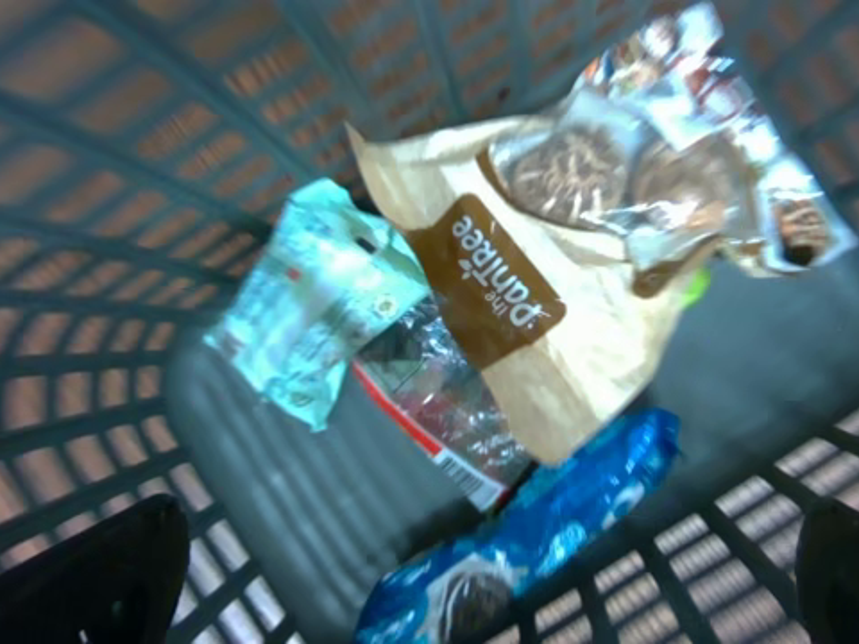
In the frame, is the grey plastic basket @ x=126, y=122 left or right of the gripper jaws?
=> left
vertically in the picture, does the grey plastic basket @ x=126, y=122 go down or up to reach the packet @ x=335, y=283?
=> down
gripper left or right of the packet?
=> right
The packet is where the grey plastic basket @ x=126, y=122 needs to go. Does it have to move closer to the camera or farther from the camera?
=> farther
